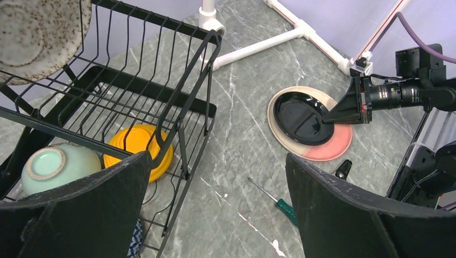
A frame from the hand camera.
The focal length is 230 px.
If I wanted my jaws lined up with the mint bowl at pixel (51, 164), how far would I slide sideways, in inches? Left: 10.6 inches.
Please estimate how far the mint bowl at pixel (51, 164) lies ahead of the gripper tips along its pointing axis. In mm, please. 102 millimeters.
